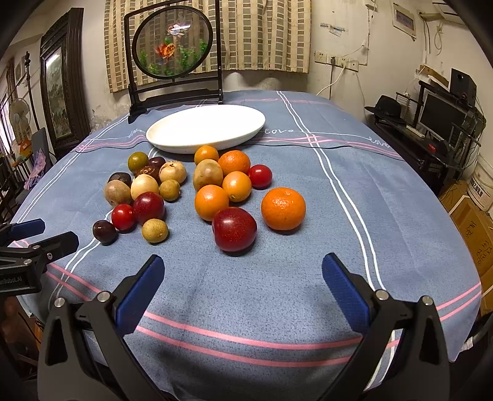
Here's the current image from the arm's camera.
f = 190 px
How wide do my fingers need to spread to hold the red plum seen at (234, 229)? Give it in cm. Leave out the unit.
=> 4
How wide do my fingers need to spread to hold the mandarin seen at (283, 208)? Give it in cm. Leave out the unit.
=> 4
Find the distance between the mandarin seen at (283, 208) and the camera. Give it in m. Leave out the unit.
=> 0.17
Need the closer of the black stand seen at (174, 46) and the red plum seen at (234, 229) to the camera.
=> red plum
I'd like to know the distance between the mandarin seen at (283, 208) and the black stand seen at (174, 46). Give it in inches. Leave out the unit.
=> 26
